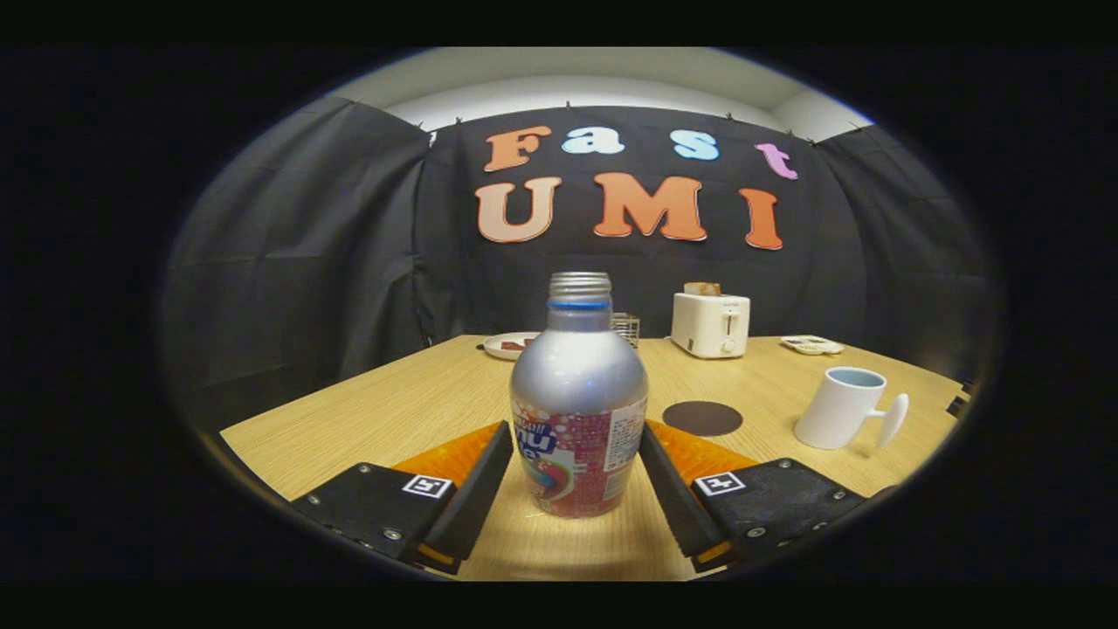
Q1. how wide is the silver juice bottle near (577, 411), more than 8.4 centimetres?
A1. No.

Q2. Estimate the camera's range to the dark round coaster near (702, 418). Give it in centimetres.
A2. 28.8 centimetres.

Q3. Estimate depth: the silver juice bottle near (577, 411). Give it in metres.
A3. 0.115 metres.

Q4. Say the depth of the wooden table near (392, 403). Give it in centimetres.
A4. 33.9 centimetres.

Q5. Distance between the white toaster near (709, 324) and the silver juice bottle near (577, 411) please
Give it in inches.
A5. 18.6 inches.

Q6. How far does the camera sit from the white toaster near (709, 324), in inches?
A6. 19.7 inches.

